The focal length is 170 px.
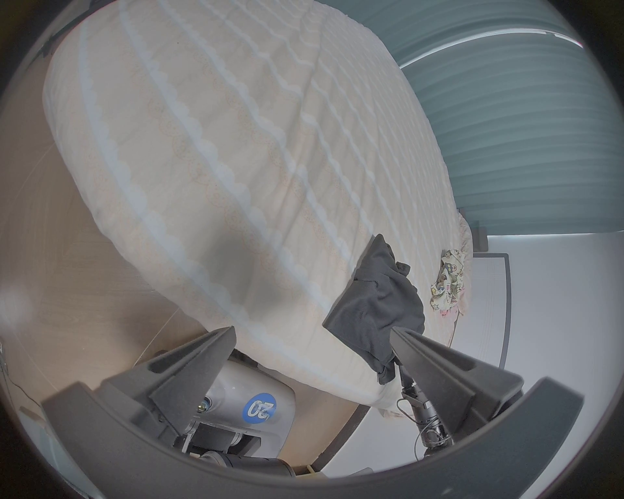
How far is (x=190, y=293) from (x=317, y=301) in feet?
0.458

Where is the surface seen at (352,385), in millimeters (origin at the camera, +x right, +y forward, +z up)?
(77, 262, -258)

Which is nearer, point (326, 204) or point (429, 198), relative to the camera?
point (326, 204)

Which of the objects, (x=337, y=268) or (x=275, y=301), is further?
(x=337, y=268)

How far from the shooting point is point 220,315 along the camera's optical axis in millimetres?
144

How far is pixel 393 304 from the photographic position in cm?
27.5

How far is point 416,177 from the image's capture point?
458mm

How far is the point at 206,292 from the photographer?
0.443ft

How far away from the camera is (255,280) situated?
16.0 centimetres

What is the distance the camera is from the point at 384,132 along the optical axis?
345 mm

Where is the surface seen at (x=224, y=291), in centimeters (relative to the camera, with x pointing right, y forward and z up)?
(-8.1, 14.3, -3.9)

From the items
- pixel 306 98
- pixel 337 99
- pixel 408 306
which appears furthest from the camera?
pixel 408 306

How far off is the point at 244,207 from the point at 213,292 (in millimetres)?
85

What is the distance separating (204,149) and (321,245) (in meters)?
0.166

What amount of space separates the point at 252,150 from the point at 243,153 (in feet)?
0.036

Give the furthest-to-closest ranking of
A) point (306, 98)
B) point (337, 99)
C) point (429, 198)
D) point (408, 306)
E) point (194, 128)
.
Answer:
point (429, 198) > point (408, 306) > point (337, 99) > point (306, 98) > point (194, 128)

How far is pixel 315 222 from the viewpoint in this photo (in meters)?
0.206

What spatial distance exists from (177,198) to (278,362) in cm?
20.8

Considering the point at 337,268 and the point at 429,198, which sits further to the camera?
the point at 429,198

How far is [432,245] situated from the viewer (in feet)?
1.757

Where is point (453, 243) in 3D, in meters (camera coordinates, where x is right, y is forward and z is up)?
(0.862, 0.837, 0.038)

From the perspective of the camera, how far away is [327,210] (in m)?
0.219

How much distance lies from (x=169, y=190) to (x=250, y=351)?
18.3 cm
